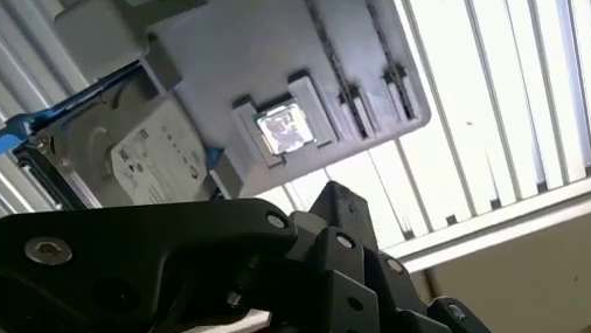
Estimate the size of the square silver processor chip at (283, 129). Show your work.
Real size ≈ 3.6 cm
Endpoints: (264, 139), (306, 118)
Apparent size = √((306 - 264)² + (139 - 118)²) = 47 px
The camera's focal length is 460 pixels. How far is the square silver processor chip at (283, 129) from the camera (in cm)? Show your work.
Depth = focal length · real size / apparent size = 460 · 3.6 / 47 = 35.2 cm
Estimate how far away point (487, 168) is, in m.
0.383
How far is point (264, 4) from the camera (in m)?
0.312
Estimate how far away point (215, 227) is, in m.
0.097
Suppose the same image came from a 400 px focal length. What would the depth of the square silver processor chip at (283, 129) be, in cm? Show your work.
Depth = focal length · real size / apparent size = 400 · 3.6 / 47 = 30.6 cm
